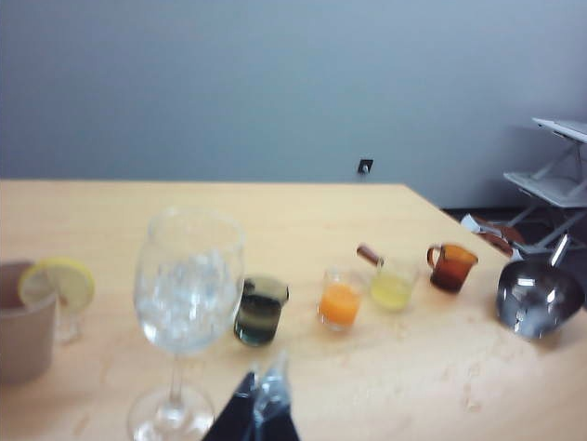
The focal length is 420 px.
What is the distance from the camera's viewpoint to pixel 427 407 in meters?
0.46

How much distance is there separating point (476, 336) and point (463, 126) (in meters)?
2.42

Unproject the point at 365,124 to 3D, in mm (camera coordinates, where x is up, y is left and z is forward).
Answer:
(547, -410, 2392)

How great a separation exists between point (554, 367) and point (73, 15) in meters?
1.78

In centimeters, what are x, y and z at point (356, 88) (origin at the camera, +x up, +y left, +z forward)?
(70.1, -33.5, 224.7)

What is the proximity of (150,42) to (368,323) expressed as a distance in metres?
1.57

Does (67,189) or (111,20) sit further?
(111,20)

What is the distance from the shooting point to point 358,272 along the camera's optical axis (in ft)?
2.20

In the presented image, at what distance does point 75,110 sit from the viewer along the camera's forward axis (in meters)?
1.70

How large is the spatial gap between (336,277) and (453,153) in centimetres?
251.3

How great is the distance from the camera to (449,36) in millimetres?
2328

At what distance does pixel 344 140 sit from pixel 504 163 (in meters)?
1.42

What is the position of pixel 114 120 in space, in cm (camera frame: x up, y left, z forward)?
(41.8, 74.7, 178.5)

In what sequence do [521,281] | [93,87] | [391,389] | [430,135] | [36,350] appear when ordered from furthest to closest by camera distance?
[430,135]
[93,87]
[521,281]
[391,389]
[36,350]

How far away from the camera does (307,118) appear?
220.4cm

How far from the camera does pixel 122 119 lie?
5.892ft

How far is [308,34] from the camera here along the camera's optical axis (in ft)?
6.51

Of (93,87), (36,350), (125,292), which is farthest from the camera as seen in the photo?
(93,87)

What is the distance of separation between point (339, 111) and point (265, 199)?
5.124 ft

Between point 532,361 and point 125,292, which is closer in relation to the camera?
point 125,292

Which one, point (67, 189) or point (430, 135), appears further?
point (430, 135)

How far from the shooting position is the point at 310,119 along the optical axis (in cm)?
221.6

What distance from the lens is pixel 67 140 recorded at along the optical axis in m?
1.75
